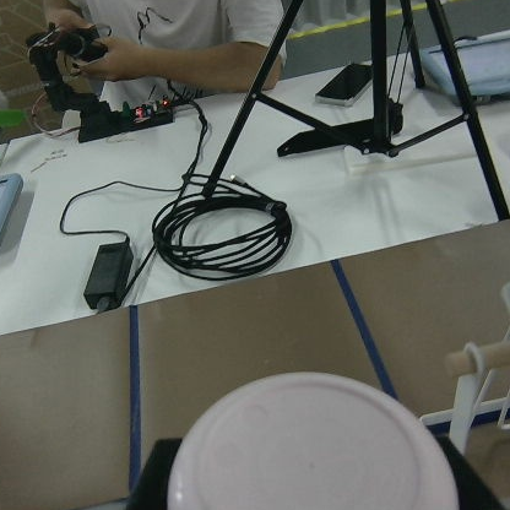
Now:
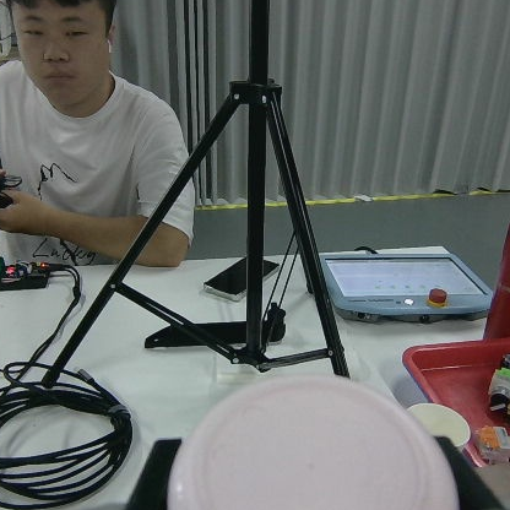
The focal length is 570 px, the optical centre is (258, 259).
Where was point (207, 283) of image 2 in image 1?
[319, 94]
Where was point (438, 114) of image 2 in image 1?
out of view
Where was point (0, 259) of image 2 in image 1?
[125, 103]
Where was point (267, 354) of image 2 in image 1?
[393, 142]
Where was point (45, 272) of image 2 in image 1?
[170, 108]
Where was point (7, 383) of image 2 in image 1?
[175, 197]
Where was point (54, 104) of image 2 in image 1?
out of view
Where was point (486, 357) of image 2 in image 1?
out of view
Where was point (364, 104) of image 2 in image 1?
out of view
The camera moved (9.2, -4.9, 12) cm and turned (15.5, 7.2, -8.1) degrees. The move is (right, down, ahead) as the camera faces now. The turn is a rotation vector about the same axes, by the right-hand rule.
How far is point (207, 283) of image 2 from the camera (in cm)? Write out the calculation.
Same point in image 1: (319, 94)
Lens distortion: small
With the camera's turn undone = (319, 94) rotated by (-15.5, -7.2, 8.1) degrees = (257, 258)
Parallax in x = 257 - 207 = 50 px
Pixels from centre = 257 - 258 = -1 px
Depth = (focal length * move right - pixels from centre * move ahead) / parallax = (570 * 9.2 - (-1) * 12) / 50 = (5244 - (-12)) / 50 = 5256 / 50 = 105.1 cm
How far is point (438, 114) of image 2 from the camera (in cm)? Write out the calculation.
Same point in image 1: out of view, so can't triangulate
Estimated depth ≈ 359.5 cm
